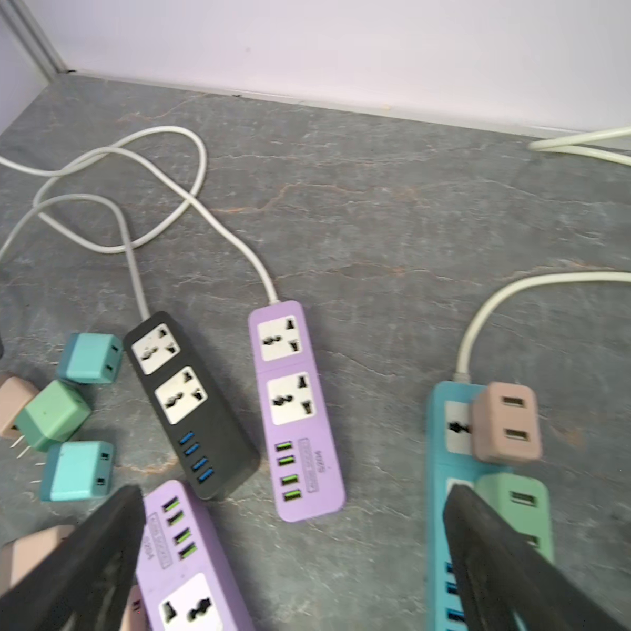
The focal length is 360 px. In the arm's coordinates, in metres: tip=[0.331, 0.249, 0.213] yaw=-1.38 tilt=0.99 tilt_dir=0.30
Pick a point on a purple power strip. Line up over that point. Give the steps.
Purple power strip: at (309, 494)
Going straight down, the gripper lands at: (327, 513)
Gap right in the image ≈ -0.011 m
Gap up in the image ≈ 0.011 m
Image right, in the arm's axes = (cos(yaw), sin(yaw)) = (cos(-1.38), sin(-1.38)) = (0.190, -0.982)
Image up, in the arm's axes = (-sin(yaw), cos(yaw)) = (0.982, 0.190)
Move = gap right · image right + gap up · image up = -0.011 · (0.190, -0.982) + 0.011 · (0.982, 0.190) = (0.009, 0.013) m
New position = tip + move = (0.331, 0.249) + (0.009, 0.013) = (0.340, 0.262) m
Distance to move = √(0.009² + 0.013²) = 0.016 m
Already lined up (within 0.02 m)? 0.016 < 0.02, so yes
